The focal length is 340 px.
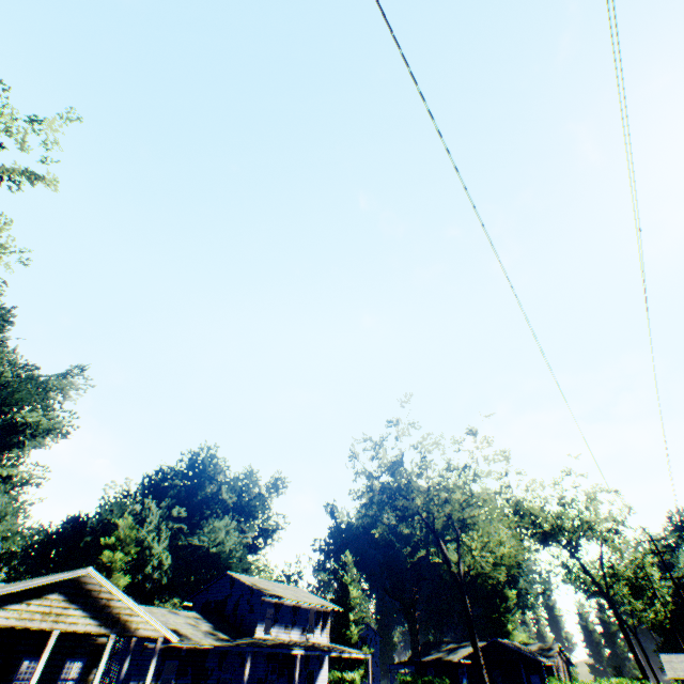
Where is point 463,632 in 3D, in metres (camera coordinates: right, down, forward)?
(24.61, 58.86, 69.38)

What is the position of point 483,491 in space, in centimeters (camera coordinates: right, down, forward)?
(1285, 1353, 3103)

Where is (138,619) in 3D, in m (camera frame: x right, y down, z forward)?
(-10.23, 13.94, 17.19)

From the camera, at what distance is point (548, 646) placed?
4881 centimetres

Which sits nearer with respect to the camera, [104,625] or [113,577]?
[104,625]

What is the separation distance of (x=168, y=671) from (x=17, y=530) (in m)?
61.6

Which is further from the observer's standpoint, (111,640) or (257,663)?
(257,663)

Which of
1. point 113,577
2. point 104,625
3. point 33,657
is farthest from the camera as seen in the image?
point 113,577

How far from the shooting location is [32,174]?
14039 millimetres

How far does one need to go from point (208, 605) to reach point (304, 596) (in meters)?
9.46

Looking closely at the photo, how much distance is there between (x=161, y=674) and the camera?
23078 mm

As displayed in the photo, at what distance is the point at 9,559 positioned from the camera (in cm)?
5969

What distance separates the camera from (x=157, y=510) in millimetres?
47188

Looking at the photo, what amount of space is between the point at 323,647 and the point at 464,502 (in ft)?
58.4

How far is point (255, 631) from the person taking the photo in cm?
2952

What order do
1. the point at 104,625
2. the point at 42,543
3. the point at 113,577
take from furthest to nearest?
the point at 42,543
the point at 113,577
the point at 104,625

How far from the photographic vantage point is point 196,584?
43875mm

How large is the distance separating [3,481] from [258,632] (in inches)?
1230

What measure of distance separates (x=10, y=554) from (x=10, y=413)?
136ft

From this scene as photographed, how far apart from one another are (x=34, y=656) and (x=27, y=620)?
5799 millimetres

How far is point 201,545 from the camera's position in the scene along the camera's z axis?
47781 millimetres

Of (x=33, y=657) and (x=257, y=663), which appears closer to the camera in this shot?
(x=33, y=657)

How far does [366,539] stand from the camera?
76.4m
